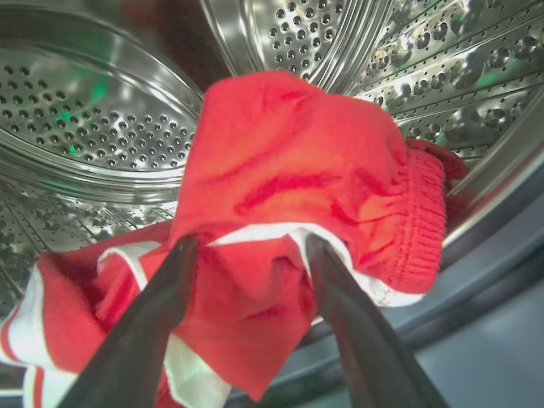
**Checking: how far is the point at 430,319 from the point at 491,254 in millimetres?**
37 mm

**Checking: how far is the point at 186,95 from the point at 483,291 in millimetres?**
313 mm

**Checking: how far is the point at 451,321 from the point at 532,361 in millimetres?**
27 mm

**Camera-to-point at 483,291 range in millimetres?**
111 mm

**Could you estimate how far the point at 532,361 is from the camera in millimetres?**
95 mm

